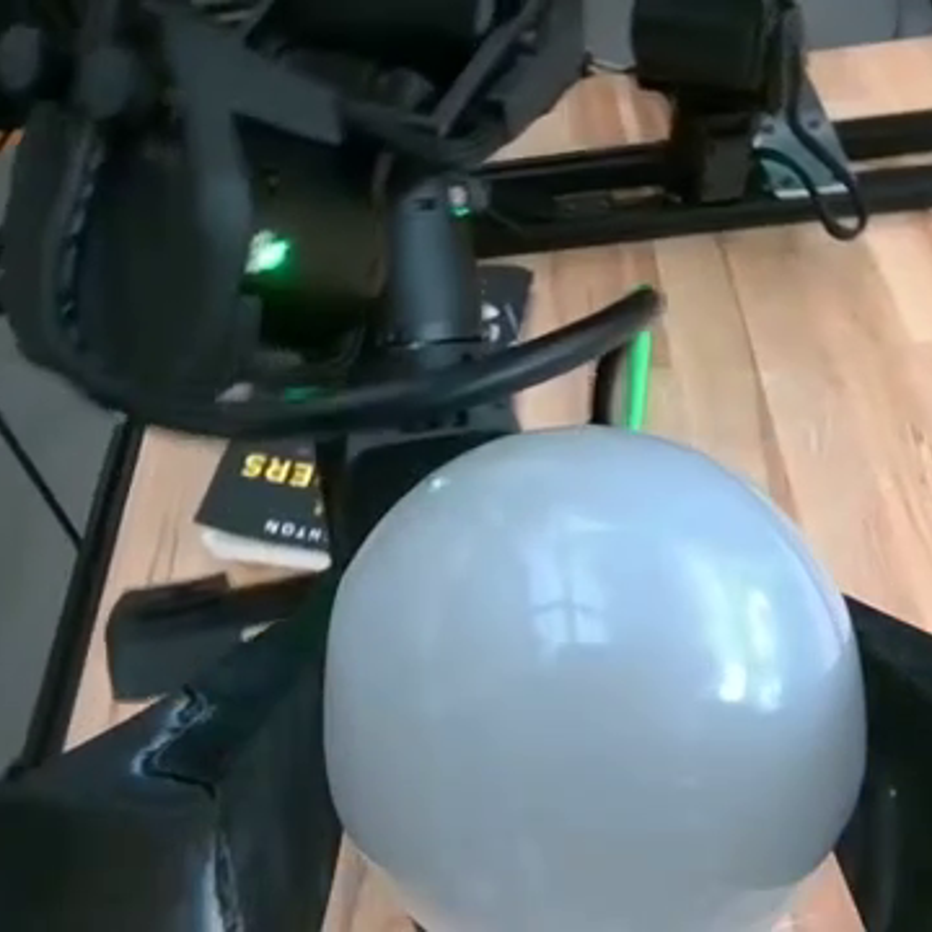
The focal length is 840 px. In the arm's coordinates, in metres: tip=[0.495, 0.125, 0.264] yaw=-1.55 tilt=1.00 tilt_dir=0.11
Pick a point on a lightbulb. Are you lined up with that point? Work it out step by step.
Lightbulb: pixel (591, 666)
Going straight down, the gripper lands at: (580, 613)
Gap right in the image ≈ 0.002 m
Gap up in the image ≈ -0.020 m
Image right, in the arm's axes = (cos(yaw), sin(yaw)) = (cos(-1.55), sin(-1.55)) = (0.021, -1.000)
Image up, in the arm's axes = (-sin(yaw), cos(yaw)) = (1.000, 0.021)
Move = gap right * image right + gap up * image up = 0.002 * (0.021, -1.000) + (-0.020) * (1.000, 0.021) = (-0.020, -0.002) m
Goal = tip + move = (0.495, 0.125) + (-0.020, -0.002) = (0.475, 0.123) m
Distance to move = sqrt((-0.020)^2 + (-0.002)^2) = 0.02010 m
Lined up (within 0.02 m)? 0.02010 >= 0.02, so no
